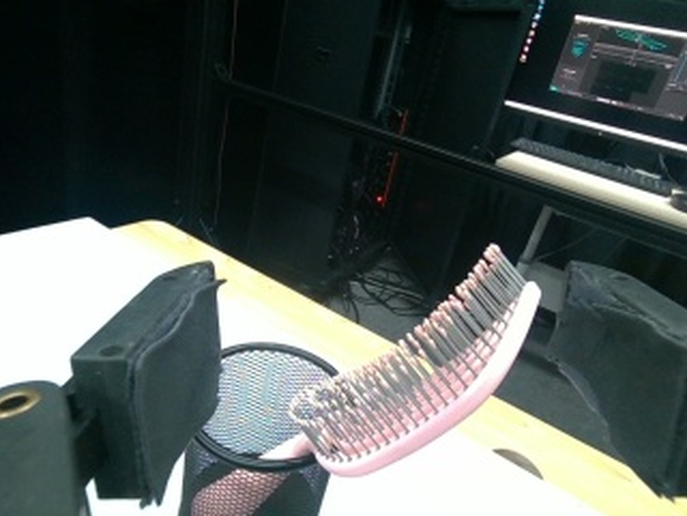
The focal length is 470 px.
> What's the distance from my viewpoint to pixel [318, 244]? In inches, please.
64.1 in.
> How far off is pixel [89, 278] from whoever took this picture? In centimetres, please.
47.1 cm.
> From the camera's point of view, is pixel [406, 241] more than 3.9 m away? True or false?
False.
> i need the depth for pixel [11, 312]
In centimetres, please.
40.1 cm.
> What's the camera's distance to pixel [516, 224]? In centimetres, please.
170.2 cm.
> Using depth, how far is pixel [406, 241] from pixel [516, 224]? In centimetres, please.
49.3 cm.
